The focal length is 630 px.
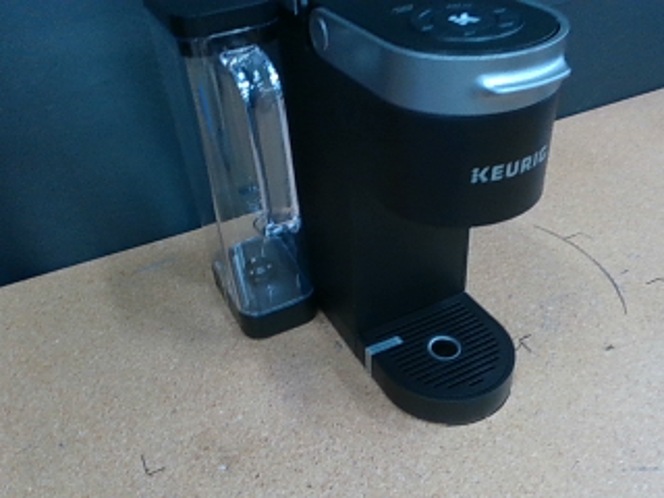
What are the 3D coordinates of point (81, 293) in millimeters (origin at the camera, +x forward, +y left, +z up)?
(669, 272, -47)

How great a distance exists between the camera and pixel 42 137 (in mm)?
634

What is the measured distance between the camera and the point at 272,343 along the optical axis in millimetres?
597

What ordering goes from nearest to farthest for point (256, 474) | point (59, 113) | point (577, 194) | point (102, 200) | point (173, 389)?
1. point (256, 474)
2. point (173, 389)
3. point (59, 113)
4. point (102, 200)
5. point (577, 194)

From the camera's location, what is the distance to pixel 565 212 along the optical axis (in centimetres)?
74.8

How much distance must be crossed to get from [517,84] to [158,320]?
16.97 inches

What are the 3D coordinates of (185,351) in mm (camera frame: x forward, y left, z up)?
(594, 146, -96)

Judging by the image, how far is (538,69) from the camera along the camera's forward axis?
34.2cm

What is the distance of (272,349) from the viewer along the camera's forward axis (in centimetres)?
59.1

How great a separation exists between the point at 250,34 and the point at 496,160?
194 mm

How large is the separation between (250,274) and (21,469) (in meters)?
0.234

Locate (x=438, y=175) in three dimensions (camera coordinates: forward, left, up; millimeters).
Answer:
(381, -58, 44)

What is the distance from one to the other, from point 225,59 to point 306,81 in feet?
0.202

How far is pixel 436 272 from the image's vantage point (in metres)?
0.562

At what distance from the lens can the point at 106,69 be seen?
62.8 centimetres

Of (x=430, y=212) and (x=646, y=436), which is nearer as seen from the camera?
(x=430, y=212)

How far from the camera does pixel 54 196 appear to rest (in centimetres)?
66.9

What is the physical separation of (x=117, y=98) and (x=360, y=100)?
13.58 inches

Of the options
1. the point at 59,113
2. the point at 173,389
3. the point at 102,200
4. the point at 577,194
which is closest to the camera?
the point at 173,389

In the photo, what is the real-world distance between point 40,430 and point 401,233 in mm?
339

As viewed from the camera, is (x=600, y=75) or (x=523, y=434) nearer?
(x=523, y=434)

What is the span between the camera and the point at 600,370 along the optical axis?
1.814 ft

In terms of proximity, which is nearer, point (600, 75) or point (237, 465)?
point (237, 465)
